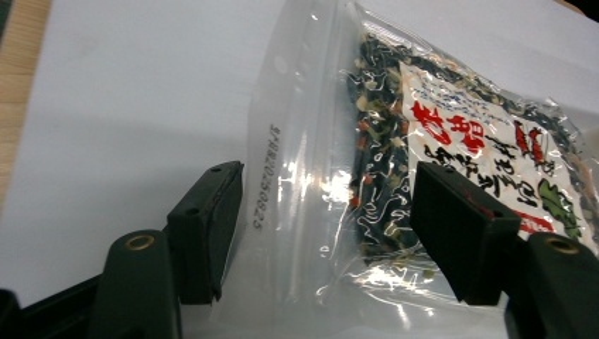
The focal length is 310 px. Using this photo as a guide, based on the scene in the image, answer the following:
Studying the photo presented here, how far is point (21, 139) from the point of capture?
3.67 inches

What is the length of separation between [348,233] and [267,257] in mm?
32

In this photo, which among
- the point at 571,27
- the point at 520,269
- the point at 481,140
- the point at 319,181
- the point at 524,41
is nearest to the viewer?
the point at 520,269

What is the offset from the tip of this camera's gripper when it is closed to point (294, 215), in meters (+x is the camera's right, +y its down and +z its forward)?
(-0.012, 0.010, 0.001)

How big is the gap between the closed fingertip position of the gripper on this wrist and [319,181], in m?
0.01

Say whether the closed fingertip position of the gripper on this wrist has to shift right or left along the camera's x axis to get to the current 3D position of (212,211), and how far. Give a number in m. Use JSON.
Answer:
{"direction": "left", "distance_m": 0.029}

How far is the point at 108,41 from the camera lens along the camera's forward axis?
0.389 ft

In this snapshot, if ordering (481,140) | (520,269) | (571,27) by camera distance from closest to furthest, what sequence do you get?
(520,269) → (481,140) → (571,27)

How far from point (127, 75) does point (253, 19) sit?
0.07 metres

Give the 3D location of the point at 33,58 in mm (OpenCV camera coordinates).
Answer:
(-93, -39, 106)

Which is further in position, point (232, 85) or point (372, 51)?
point (372, 51)

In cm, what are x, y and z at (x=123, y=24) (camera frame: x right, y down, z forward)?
(-7.2, -6.0, 12.5)

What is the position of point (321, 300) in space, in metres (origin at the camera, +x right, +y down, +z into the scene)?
(0.007, 0.045, 0.105)

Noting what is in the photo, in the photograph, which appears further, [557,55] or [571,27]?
[571,27]

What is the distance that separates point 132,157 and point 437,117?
14.7 cm

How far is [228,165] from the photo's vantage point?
0.09m

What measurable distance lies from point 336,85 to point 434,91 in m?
0.07

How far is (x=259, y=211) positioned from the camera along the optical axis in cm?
11.4

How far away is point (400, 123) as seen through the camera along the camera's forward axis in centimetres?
14.9

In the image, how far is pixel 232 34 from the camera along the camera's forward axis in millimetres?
148

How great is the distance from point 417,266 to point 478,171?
67 mm

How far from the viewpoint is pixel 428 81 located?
17.9cm

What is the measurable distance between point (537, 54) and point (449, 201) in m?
0.35

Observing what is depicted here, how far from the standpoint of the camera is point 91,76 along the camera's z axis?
0.11 m

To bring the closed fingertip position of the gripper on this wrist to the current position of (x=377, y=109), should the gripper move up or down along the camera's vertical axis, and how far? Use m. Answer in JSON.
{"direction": "up", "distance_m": 0.037}

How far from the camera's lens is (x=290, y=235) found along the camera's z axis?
11.1 cm

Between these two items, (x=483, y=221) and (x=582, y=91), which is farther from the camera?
(x=582, y=91)
